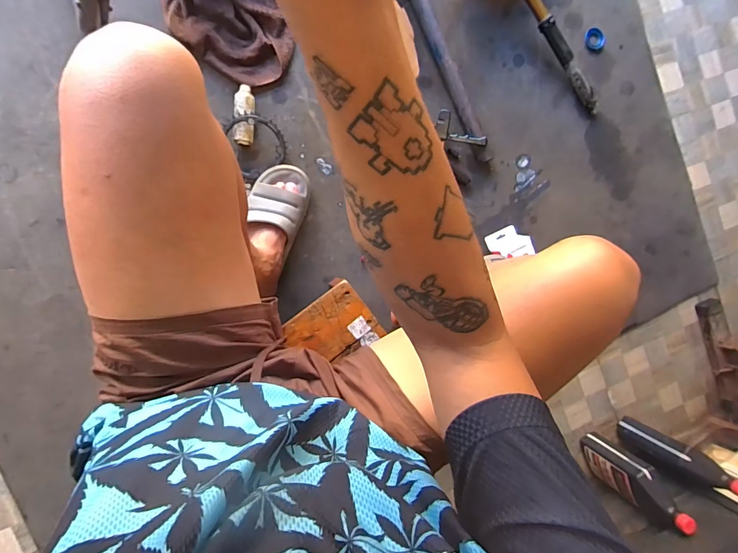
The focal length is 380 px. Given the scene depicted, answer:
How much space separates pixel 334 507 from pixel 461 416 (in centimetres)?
11.6

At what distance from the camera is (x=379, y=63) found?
186mm

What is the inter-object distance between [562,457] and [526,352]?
6.50 inches

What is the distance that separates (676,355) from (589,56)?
79.6 cm

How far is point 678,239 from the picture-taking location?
37.67 inches

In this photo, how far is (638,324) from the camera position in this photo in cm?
98.2

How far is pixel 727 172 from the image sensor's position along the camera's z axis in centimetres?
97.8

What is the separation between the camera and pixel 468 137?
86.7cm

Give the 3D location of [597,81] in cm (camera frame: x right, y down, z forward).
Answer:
(56.9, -48.6, 92.4)

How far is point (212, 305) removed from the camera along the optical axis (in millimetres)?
438

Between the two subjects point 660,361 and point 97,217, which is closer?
point 97,217

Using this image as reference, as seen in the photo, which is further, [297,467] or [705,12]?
[705,12]

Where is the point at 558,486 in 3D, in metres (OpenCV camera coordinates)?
(0.112, 0.124, 0.220)

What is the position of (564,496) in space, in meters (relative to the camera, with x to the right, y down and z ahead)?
(0.115, 0.128, 0.218)

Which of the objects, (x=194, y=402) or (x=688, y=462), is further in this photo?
(x=688, y=462)

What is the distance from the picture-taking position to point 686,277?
95.7 cm

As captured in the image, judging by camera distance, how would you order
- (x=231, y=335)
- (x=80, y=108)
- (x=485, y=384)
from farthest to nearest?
(x=231, y=335)
(x=80, y=108)
(x=485, y=384)

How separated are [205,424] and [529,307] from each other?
1.106 ft

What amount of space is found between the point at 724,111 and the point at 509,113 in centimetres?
62.1

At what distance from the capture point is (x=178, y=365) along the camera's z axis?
433 mm

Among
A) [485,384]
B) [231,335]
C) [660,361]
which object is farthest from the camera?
[660,361]

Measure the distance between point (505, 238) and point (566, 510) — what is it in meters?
0.751

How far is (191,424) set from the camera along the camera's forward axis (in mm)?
372
